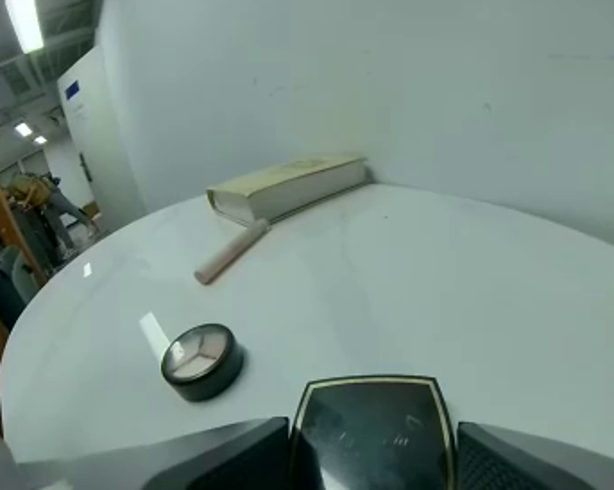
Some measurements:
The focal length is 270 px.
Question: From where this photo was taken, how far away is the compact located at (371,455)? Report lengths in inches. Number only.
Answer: 3

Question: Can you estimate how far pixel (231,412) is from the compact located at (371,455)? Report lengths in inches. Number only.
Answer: 3

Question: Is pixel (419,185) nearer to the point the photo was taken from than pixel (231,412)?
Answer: no

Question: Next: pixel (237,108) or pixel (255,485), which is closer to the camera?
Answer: pixel (255,485)

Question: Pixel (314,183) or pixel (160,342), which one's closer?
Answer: pixel (160,342)

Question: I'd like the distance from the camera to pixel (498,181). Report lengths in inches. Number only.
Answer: 12

